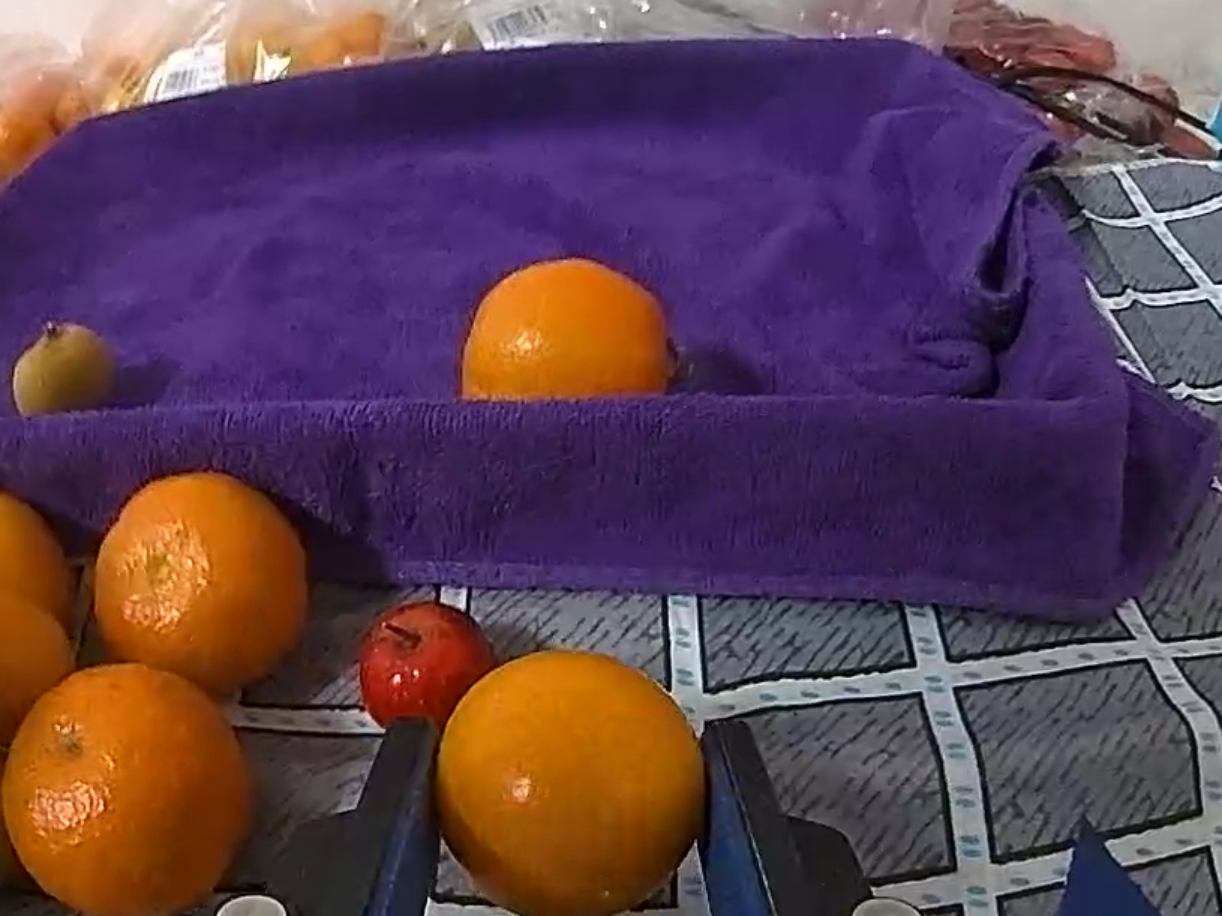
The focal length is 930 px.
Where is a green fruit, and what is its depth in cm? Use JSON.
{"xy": [65, 374], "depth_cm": 20.7}
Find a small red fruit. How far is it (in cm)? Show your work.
Position in the image: (422, 651)
Edges: (372, 715), (461, 612)
Size in the image = √((461 − 372)² + (715 − 612)²) = 136 px
True size ≈ 2.2 cm
Depth = focal length × true size / size in the image = 930 × 2.2 / 136 = 15.0 cm
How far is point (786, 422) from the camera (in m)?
0.145
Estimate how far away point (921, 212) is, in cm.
20.4
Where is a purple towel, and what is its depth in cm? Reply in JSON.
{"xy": [906, 407], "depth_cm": 14.3}
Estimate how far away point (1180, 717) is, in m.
0.127
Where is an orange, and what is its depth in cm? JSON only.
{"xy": [122, 778], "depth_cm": 11.7}
